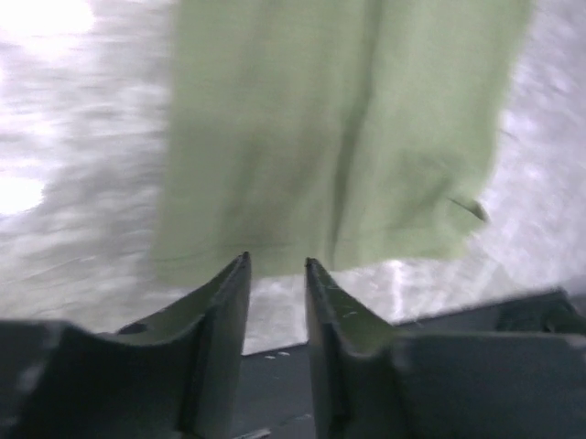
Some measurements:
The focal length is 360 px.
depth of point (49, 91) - 15.6 cm
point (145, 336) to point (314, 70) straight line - 18.2 cm
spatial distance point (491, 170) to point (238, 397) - 27.0 cm
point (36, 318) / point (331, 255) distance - 17.6 cm
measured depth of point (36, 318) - 18.2 cm
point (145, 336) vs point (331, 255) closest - point (145, 336)
